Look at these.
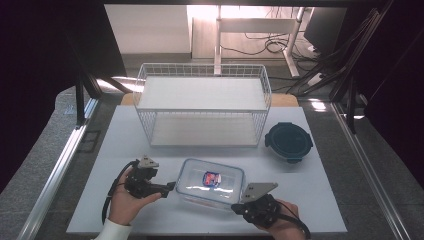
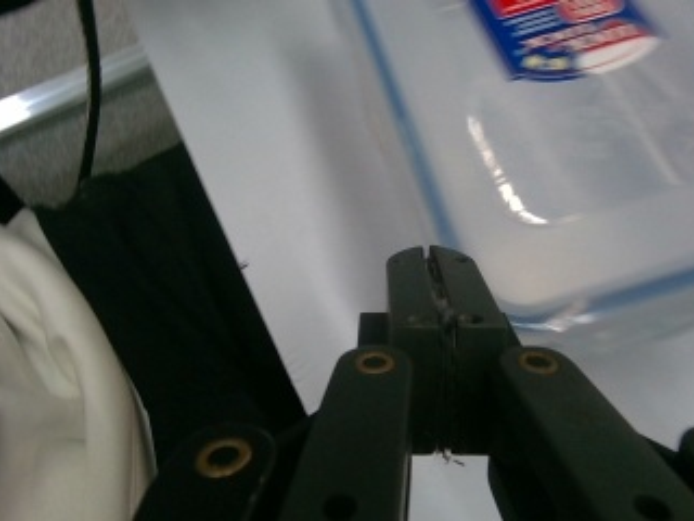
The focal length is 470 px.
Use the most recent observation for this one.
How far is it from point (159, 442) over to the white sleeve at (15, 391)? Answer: 7.7 cm
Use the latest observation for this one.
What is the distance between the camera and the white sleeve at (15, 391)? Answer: 26.2 cm
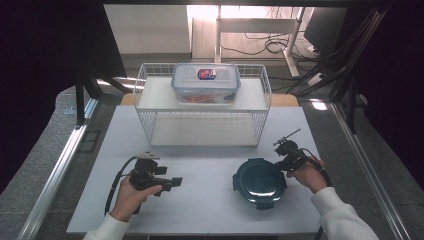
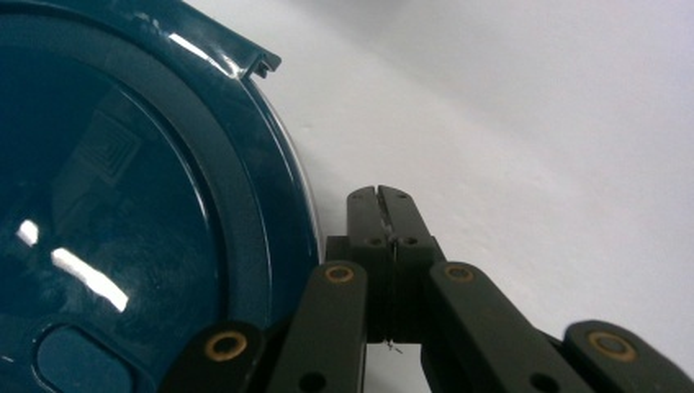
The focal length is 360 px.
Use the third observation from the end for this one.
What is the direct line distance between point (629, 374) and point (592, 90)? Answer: 13.3 cm
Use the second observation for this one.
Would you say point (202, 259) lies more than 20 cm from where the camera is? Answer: Yep
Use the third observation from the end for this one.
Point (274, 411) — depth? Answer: 27.5 cm
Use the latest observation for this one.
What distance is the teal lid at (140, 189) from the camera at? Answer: 10.9 cm
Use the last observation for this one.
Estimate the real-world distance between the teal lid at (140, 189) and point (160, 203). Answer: 0.8 cm
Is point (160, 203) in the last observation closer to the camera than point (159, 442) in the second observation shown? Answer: Yep
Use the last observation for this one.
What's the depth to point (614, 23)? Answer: 13.7 cm
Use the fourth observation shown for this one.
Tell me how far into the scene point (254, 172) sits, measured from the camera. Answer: 10.4 cm
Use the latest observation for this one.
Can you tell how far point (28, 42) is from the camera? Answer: 11.2 cm
